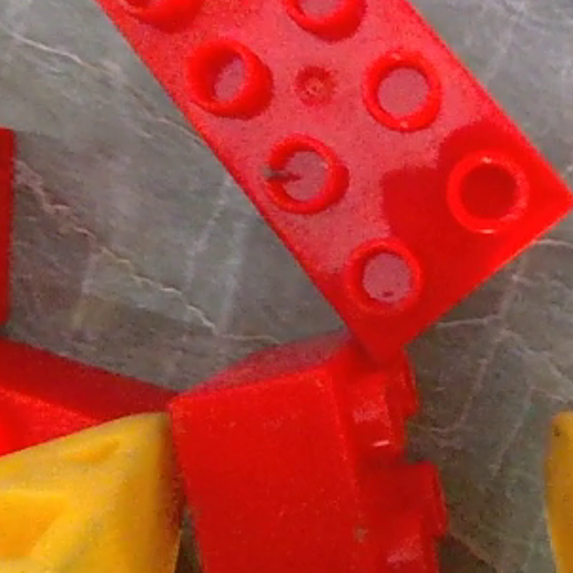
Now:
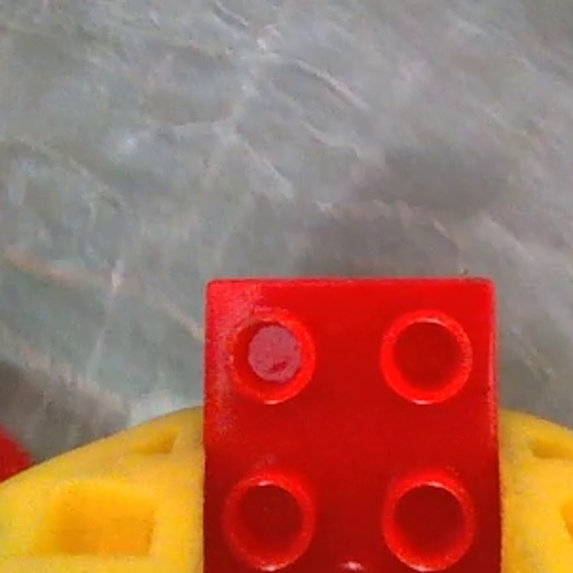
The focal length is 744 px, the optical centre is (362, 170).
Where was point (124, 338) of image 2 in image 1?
hidden
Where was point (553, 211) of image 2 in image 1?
out of view
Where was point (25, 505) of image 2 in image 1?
on the gripper
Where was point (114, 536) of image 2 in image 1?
on the gripper
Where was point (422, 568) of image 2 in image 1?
moved
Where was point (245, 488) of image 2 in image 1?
on the gripper
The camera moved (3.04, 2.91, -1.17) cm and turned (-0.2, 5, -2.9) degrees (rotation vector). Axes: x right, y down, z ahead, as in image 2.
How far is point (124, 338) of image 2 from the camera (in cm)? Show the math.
Match in image 1: hidden, so can't triangulate
Estimated depth ≈ 11.9 cm
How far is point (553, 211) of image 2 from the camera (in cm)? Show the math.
Match in image 1: out of view, so can't triangulate
Estimated depth ≈ 11.5 cm
